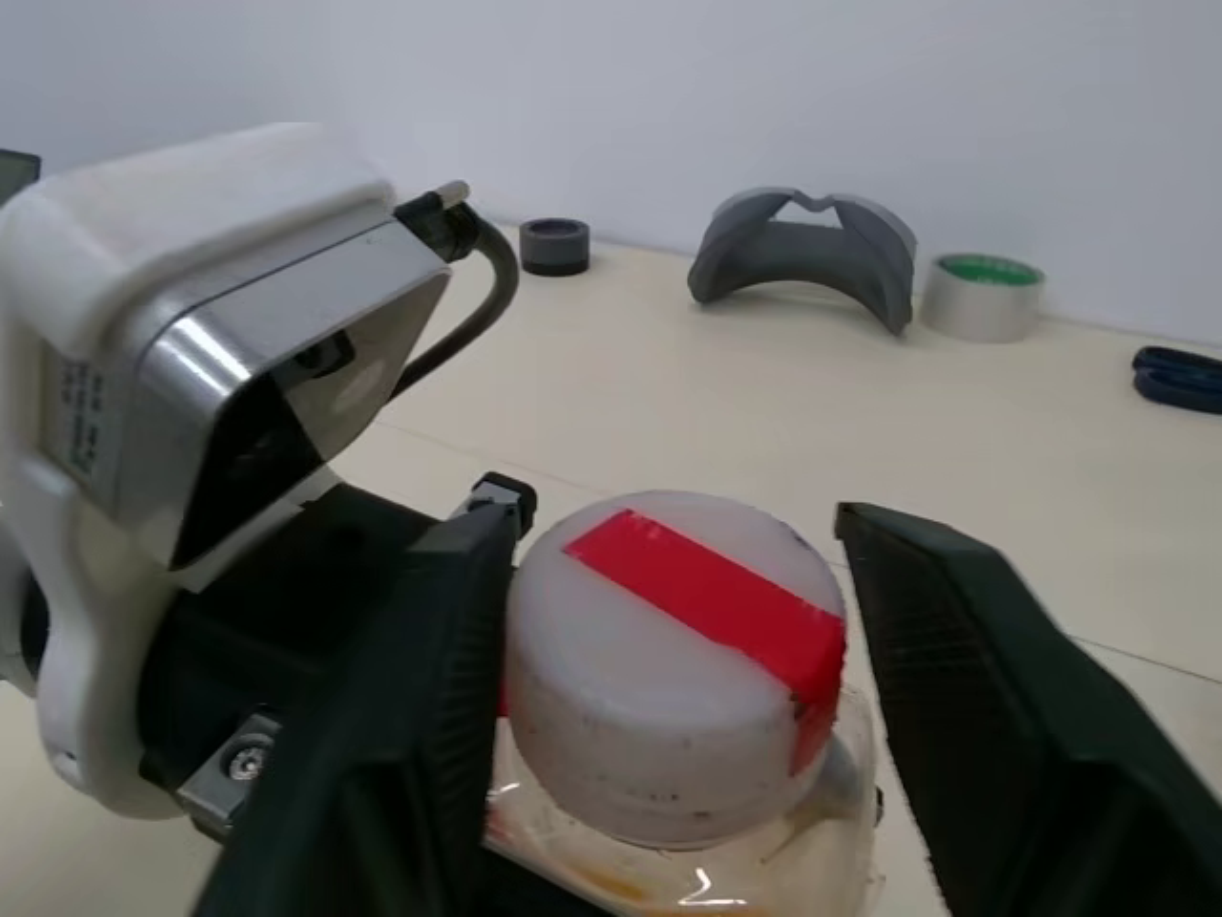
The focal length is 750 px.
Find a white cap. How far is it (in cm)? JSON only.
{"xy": [659, 734], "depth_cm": 7.5}
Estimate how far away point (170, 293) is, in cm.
7.5
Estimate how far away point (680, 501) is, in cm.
9.9
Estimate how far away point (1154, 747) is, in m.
0.060
